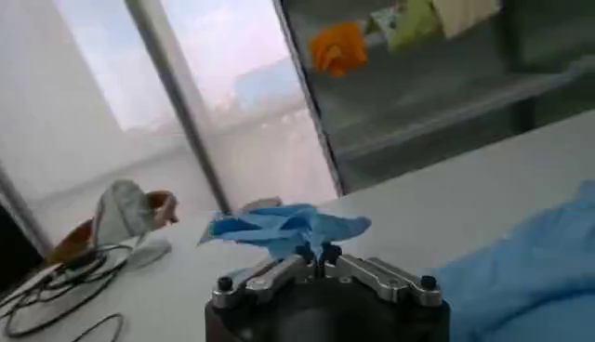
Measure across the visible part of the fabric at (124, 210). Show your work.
Actual size ≈ 25.8 cm
Endpoints: (96, 214), (150, 207)
Apparent size = √((150 − 96)² + (214 − 207)²) = 54 px
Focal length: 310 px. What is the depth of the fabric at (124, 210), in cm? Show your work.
Distance = focal length × actual size / apparent size = 310 × 25.8 / 54 = 148.1 cm
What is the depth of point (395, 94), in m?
1.46
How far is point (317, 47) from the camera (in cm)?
105.5
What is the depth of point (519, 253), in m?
0.33
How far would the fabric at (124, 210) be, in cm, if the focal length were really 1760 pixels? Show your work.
Distance = focal length × actual size / apparent size = 1760 × 25.8 / 54 = 840.9 cm
